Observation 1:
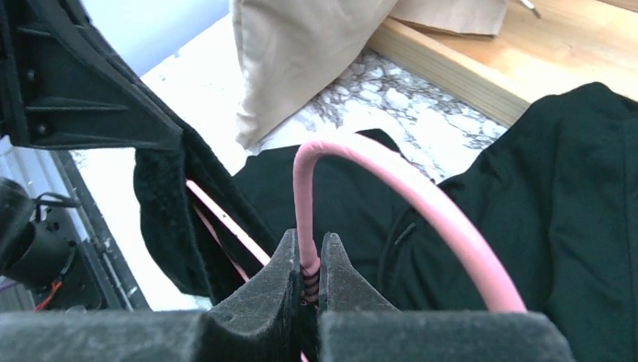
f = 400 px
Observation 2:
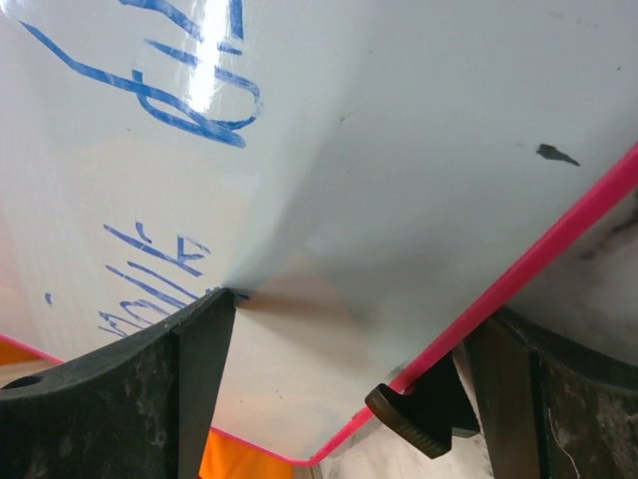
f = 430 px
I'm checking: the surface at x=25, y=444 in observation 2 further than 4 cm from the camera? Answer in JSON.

{"estimate": true}

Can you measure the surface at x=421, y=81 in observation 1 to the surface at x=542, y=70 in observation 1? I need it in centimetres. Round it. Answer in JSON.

{"estimate_cm": 14}

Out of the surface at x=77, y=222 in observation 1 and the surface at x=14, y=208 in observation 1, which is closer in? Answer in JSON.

{"estimate": "surface at x=14, y=208 in observation 1"}

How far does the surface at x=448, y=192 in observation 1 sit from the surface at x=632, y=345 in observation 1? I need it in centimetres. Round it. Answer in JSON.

{"estimate_cm": 18}

